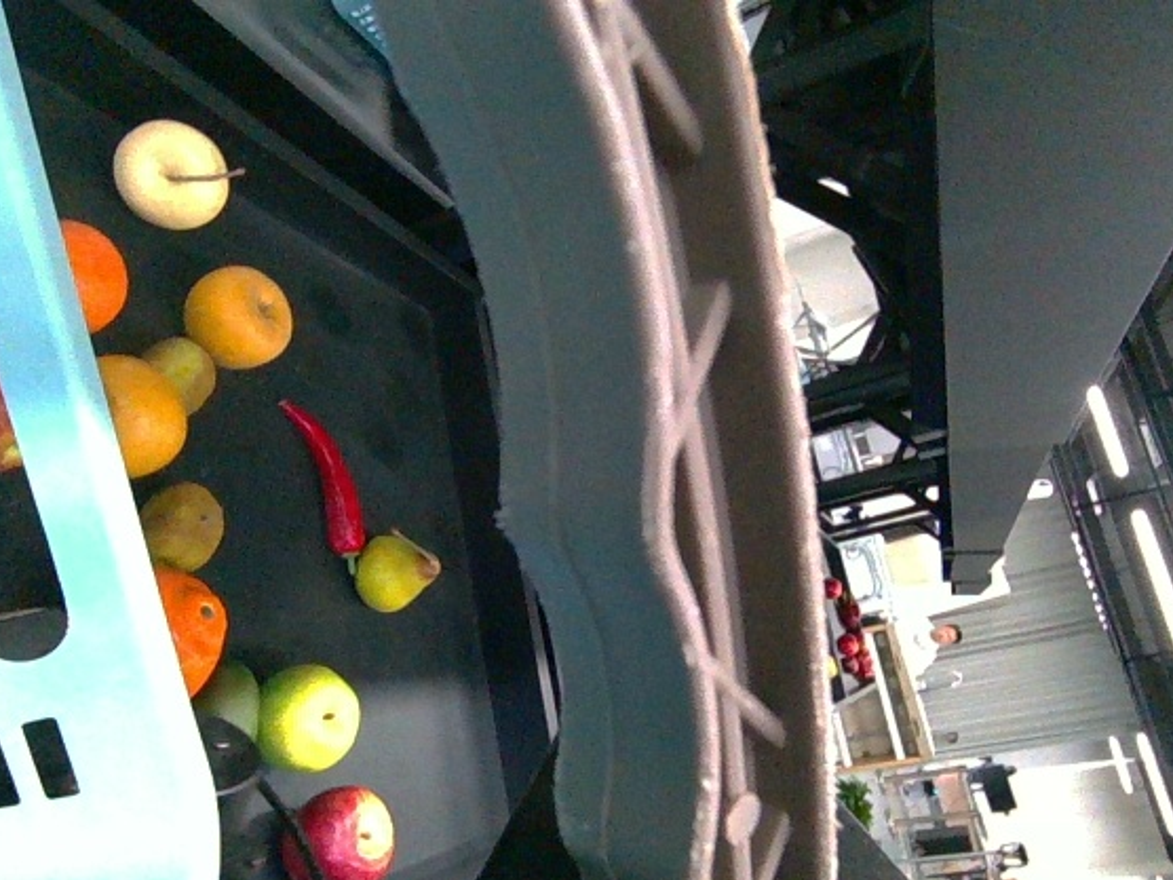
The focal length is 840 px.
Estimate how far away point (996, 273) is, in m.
0.418
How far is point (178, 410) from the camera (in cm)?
55.6
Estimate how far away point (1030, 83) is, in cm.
27.4
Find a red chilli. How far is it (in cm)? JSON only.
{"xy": [328, 480], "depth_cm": 76.3}
